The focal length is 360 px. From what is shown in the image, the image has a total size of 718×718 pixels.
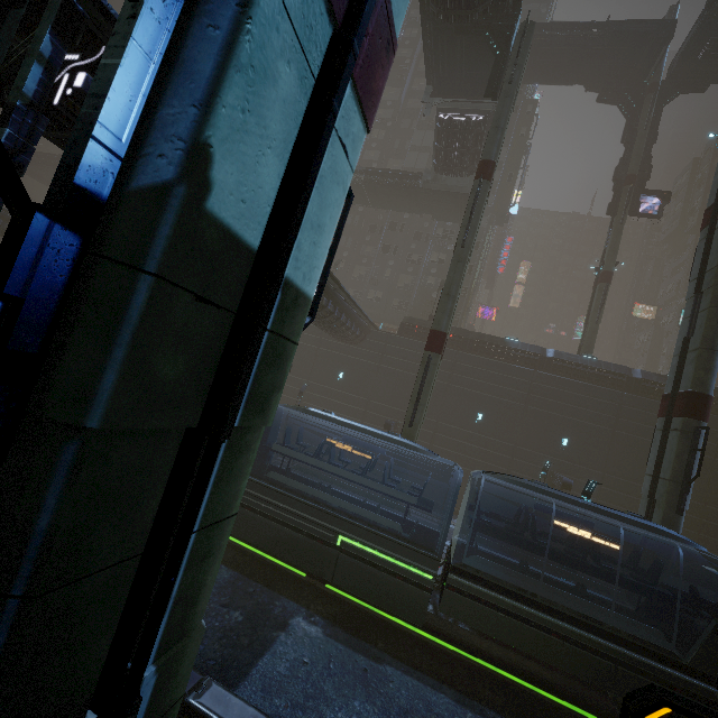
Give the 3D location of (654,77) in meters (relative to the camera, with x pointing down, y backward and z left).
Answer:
(-25.05, -32.00, -26.35)

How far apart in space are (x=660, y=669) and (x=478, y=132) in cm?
3109

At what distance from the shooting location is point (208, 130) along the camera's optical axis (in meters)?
2.09

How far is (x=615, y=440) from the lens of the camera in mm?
25656

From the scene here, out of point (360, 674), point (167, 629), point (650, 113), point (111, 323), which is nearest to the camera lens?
point (111, 323)

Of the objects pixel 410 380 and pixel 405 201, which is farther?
pixel 405 201

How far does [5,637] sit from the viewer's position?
73.1 inches

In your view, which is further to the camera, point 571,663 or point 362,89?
point 571,663

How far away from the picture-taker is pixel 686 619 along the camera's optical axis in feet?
35.9

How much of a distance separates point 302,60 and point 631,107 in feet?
145

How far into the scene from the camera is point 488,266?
59.3m

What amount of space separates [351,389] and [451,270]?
1654cm

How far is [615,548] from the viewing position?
1030 cm

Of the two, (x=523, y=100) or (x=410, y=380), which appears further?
(x=523, y=100)

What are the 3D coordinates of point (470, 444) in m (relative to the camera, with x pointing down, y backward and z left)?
(6.72, -28.12, -8.75)

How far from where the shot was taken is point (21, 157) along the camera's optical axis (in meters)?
6.98

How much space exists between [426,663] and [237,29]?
48.6 feet

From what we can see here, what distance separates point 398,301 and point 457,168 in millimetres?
16994

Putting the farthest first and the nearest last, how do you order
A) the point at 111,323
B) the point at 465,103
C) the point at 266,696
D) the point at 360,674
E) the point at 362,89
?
the point at 465,103 > the point at 360,674 > the point at 266,696 > the point at 362,89 > the point at 111,323

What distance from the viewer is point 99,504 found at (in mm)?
2111

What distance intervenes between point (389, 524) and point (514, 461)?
18.6 m

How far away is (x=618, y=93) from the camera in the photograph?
33.1 meters

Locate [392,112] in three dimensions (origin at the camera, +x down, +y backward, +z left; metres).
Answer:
(-31.92, -46.53, -4.29)
